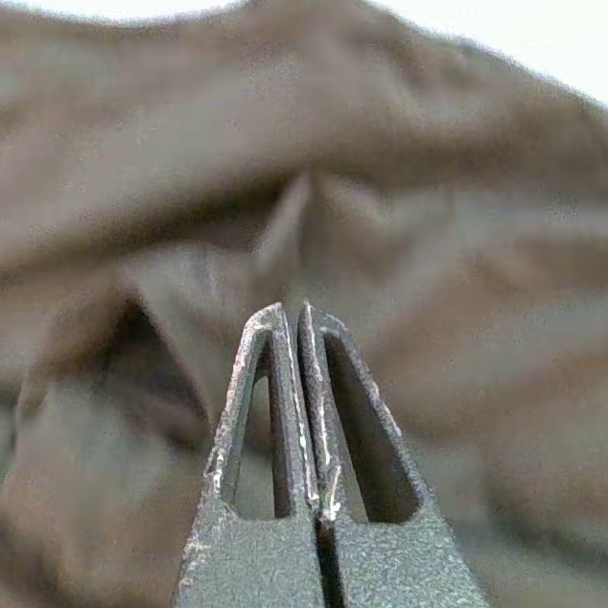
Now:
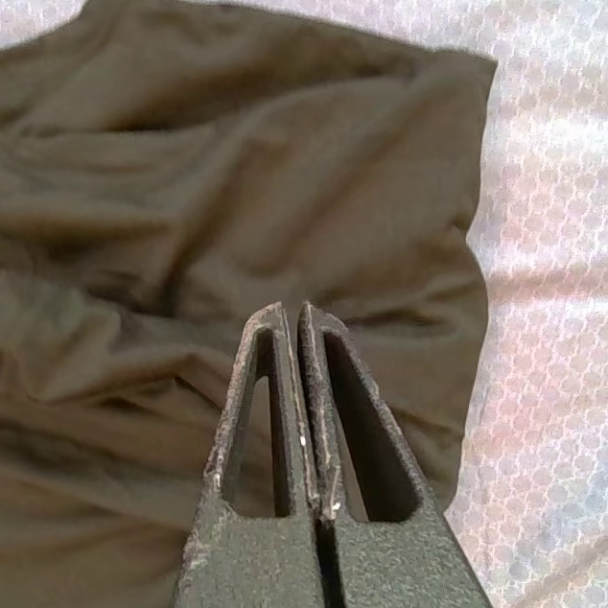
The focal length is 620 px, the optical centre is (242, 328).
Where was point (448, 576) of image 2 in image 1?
on the gripper
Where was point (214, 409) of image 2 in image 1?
out of view
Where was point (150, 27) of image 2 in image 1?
[349, 45]
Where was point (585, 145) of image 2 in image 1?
out of view
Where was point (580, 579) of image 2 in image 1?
out of view
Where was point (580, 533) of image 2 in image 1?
out of view
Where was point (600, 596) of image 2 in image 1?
out of view
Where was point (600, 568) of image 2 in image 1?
out of view
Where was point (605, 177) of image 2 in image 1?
out of view
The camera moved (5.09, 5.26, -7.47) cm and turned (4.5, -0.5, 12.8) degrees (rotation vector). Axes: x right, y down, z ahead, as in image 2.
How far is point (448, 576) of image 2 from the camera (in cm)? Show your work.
In image 1: it moves with the camera, so can't triangulate
Estimated depth ~ 7.5 cm
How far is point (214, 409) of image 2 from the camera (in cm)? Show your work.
In image 1: out of view, so can't triangulate
Estimated depth ~ 23.2 cm
